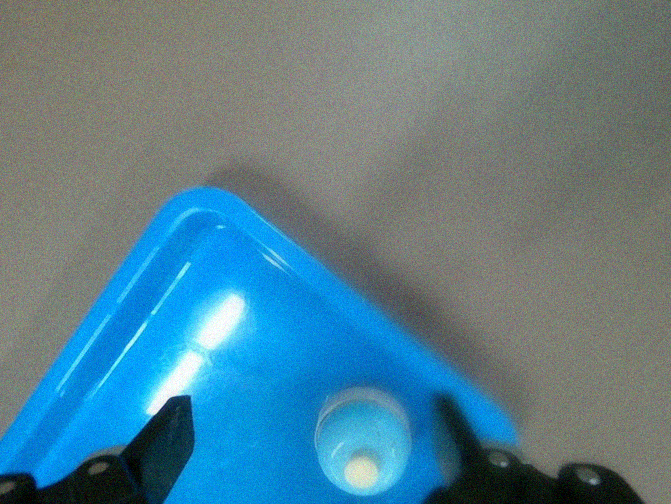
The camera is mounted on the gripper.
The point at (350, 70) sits 25 cm from the camera.
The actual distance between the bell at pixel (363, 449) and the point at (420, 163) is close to 18 cm.
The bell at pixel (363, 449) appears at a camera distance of 24 cm.
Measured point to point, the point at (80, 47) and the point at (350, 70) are 18 cm apart.
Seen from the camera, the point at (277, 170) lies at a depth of 26 cm.
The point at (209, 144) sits 26 cm from the camera.
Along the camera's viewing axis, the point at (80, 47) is 26 cm out.
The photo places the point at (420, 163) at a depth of 25 cm.
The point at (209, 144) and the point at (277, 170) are 5 cm apart.
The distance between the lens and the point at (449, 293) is 26 cm.
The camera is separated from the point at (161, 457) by 12 cm.
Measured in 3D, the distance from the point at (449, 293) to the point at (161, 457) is 19 cm.
